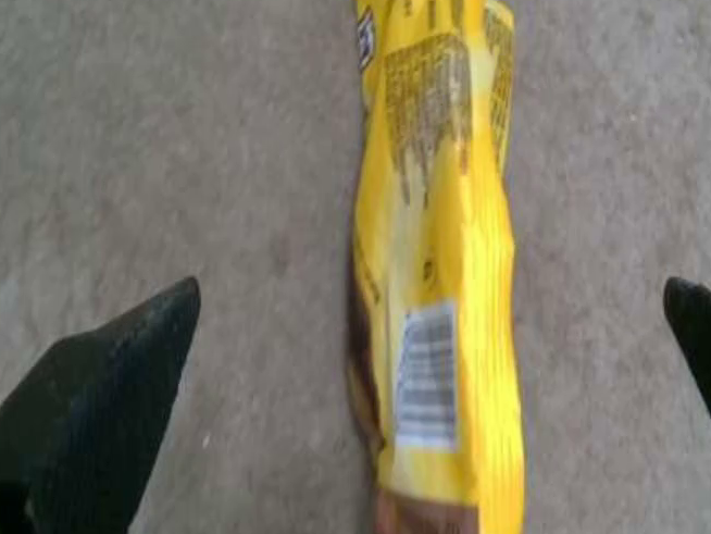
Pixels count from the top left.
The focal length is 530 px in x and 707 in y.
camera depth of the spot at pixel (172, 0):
176 millimetres
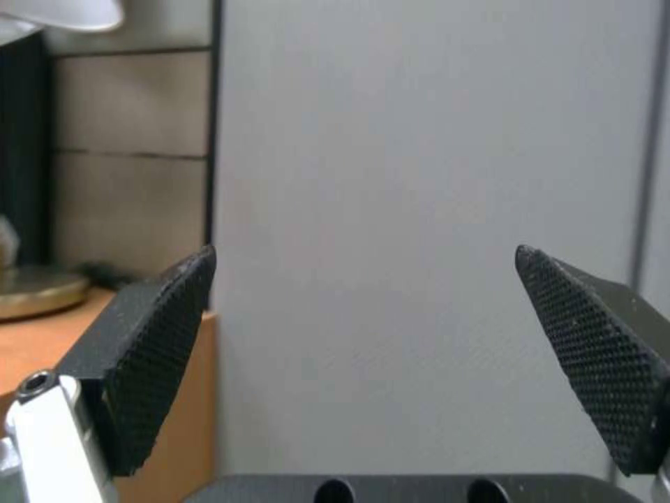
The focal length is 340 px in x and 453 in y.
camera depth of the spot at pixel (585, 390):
90 millimetres
